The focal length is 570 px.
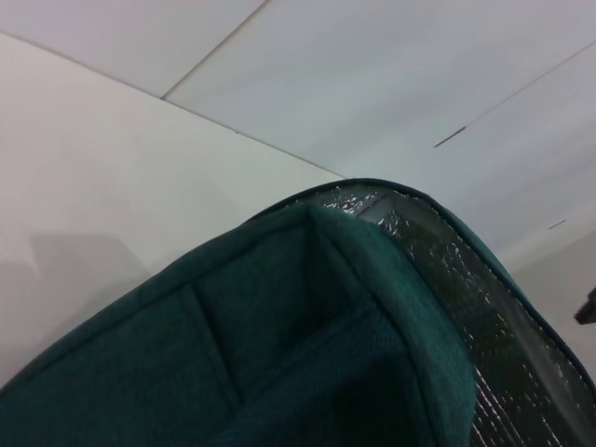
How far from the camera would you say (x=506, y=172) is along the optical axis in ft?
2.921

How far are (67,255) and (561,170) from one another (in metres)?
0.885

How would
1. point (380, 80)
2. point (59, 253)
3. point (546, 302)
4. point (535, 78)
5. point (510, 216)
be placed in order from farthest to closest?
point (546, 302)
point (510, 216)
point (535, 78)
point (380, 80)
point (59, 253)

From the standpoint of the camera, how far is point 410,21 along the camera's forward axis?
19.20 inches

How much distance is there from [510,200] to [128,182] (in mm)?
814

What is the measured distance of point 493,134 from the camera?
74.8 centimetres

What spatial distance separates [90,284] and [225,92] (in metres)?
0.234

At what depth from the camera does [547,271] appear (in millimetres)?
1565

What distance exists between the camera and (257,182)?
0.533 metres

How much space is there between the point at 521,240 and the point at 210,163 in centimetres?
102.2

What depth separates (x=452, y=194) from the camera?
2.944 ft

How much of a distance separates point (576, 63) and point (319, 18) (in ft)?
1.206

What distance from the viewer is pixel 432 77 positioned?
1.891 feet

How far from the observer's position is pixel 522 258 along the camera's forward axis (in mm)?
1488

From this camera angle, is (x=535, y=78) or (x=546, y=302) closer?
(x=535, y=78)

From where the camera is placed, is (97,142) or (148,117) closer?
(97,142)

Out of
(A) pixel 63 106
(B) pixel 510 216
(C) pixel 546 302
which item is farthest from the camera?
(C) pixel 546 302

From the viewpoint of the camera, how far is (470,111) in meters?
0.668

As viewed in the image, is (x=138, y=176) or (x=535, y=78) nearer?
(x=138, y=176)

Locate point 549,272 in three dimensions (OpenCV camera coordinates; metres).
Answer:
(0.702, 0.127, 1.562)

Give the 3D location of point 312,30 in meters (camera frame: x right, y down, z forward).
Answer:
(0.016, -0.157, 0.456)

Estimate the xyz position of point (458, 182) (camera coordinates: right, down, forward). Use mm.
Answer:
(251, -67, 861)

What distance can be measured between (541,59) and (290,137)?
11.23 inches
